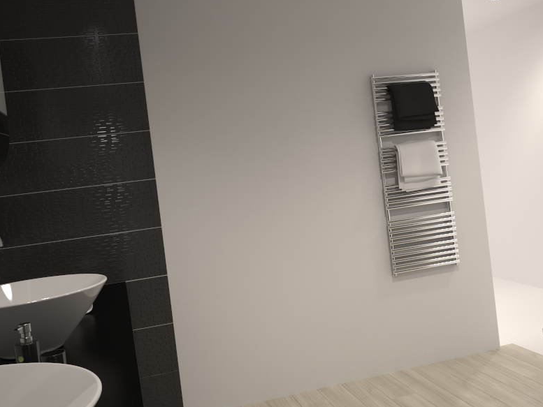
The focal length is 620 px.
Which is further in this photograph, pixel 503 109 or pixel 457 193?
pixel 503 109

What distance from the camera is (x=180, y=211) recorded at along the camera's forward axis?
3.62 metres

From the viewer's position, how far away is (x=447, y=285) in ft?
13.4

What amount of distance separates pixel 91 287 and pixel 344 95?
2.25 m

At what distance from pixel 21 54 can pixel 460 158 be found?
275 cm

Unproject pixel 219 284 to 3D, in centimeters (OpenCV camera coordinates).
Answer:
(-31, 48, 369)

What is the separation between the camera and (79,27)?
345 cm

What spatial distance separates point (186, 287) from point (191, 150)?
2.64 feet

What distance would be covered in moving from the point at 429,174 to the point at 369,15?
1084 millimetres

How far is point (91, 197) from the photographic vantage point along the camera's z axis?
350 centimetres

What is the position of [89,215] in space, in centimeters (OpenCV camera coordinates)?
(-101, 6, 350)

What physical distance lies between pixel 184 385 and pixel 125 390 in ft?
6.77

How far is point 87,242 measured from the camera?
3.50m

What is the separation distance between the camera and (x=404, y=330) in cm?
400

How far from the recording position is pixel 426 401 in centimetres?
346

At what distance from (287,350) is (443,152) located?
1.60 m

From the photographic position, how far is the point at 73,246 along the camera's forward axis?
3.48 metres

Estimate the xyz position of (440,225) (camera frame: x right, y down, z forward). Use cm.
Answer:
(110, 14, 400)

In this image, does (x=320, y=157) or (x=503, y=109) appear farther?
(x=503, y=109)

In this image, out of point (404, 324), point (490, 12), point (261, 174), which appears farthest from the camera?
point (490, 12)

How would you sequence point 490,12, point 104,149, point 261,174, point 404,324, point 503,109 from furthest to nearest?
1. point 503,109
2. point 490,12
3. point 404,324
4. point 261,174
5. point 104,149

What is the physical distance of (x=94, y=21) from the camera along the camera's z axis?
3.47m

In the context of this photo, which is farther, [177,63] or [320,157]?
[320,157]
